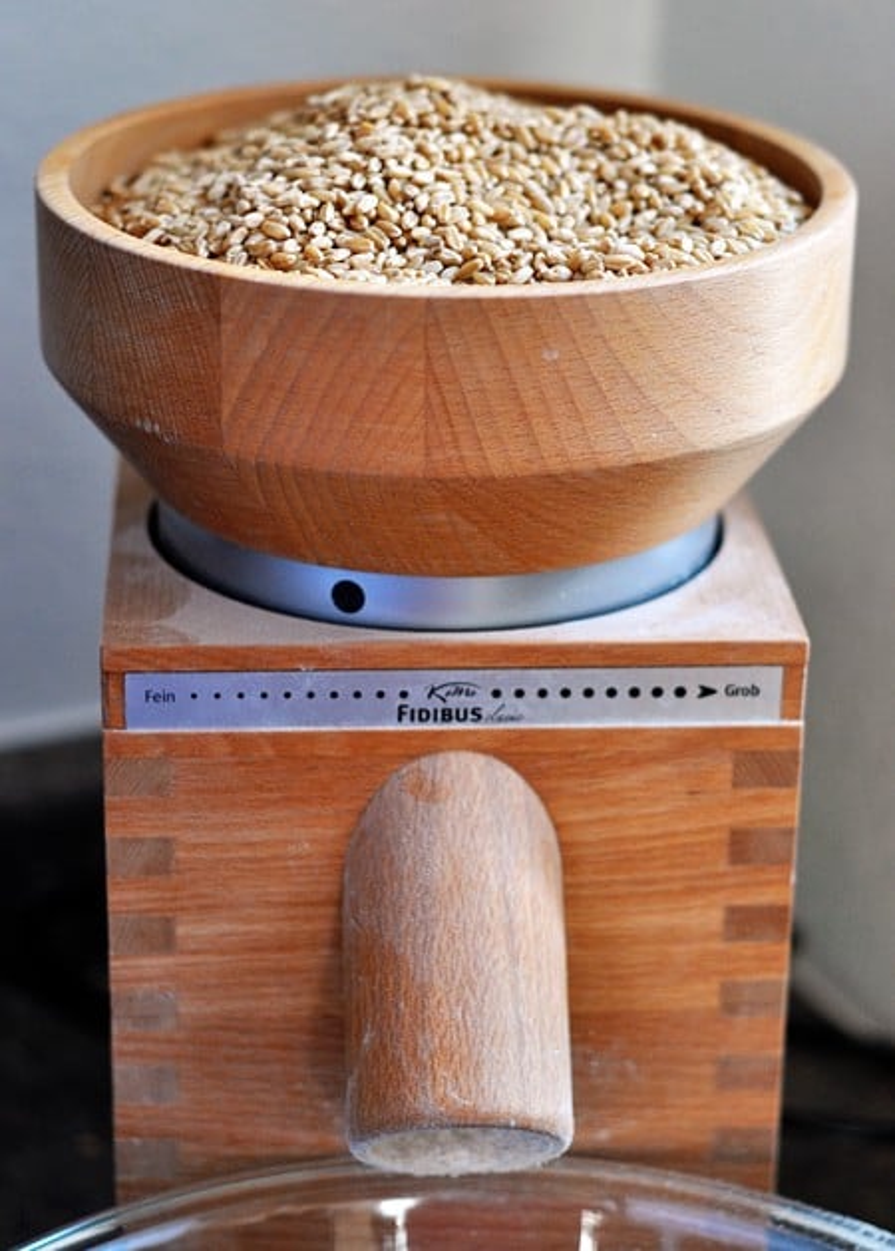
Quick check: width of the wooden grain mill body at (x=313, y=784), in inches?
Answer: 6.6in
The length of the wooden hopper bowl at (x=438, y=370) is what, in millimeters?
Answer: 176mm
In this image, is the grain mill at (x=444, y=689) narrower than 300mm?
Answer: yes
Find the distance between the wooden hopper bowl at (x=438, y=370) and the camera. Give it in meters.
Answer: 0.671m
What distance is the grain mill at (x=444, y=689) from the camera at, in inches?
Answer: 28.9in
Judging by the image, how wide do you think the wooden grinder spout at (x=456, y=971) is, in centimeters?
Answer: 5.0cm
